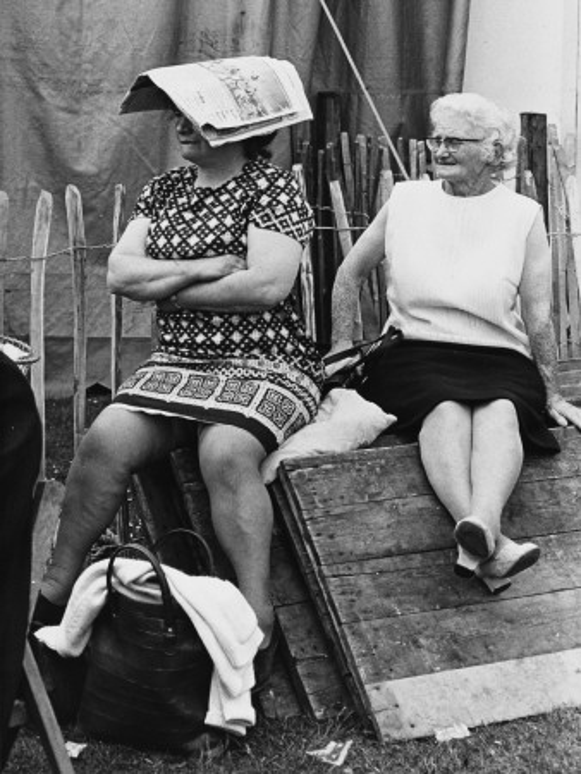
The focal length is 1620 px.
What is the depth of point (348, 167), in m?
7.25
